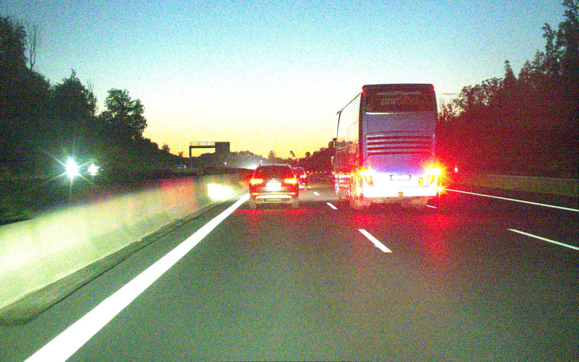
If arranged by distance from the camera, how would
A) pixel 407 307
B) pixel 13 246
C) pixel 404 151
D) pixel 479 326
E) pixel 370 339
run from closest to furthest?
pixel 370 339
pixel 479 326
pixel 407 307
pixel 13 246
pixel 404 151

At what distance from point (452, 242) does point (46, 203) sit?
787 centimetres

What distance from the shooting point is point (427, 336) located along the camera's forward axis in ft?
30.2

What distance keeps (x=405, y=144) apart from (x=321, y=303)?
20.0m

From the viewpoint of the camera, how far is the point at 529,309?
11.1 meters

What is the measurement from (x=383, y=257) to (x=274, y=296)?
5.12 m

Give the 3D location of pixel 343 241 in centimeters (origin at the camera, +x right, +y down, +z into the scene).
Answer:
(111, 127, 2062)

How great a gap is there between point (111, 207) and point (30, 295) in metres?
6.65

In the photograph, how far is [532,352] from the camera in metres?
8.63

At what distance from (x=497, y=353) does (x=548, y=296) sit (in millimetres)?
3845

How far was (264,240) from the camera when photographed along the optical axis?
2079 cm

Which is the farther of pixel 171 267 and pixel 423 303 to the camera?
pixel 171 267

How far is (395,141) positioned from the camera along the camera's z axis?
3108cm

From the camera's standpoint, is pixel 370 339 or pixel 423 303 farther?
pixel 423 303

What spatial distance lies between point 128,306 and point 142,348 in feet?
8.29

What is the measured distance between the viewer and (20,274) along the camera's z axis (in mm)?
12023

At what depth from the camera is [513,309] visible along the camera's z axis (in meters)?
11.0

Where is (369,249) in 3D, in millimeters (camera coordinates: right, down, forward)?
(1479, 1287, 18613)

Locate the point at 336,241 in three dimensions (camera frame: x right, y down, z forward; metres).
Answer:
(0.97, 1.28, 20.76)

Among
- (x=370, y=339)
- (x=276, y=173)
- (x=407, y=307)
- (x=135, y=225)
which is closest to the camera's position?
(x=370, y=339)

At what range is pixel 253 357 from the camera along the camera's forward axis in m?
8.39

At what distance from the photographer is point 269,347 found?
344 inches
